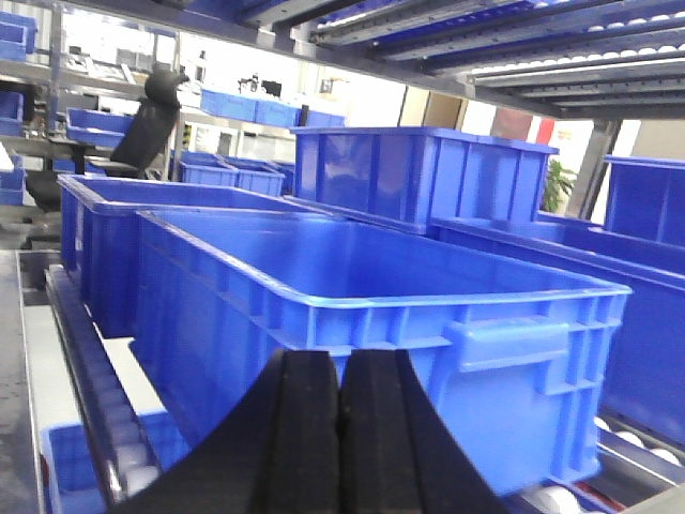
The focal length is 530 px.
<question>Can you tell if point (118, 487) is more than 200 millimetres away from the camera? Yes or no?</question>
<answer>Yes</answer>
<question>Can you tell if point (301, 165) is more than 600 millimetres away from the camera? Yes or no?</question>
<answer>Yes</answer>
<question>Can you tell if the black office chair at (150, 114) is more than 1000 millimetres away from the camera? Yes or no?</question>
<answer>Yes</answer>
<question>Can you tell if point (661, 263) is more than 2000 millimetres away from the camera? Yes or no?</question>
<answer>No</answer>
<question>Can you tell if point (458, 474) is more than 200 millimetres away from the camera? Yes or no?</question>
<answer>No</answer>
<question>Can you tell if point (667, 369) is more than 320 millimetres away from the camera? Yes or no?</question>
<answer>Yes</answer>
